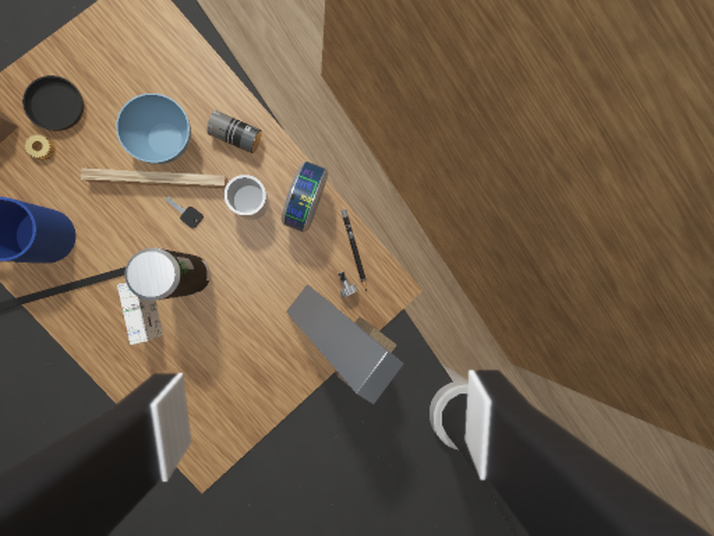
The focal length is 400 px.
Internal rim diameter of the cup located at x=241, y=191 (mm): 43 millimeters
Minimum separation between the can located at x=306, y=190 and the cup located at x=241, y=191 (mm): 26 millimeters
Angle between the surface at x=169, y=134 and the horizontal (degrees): 1 deg
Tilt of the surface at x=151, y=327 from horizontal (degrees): 89 deg
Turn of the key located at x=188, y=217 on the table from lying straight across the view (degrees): 38 deg
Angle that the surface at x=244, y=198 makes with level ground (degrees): 1 deg
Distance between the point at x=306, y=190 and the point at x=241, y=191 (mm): 115 millimeters
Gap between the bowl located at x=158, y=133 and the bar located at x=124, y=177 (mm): 10 millimeters
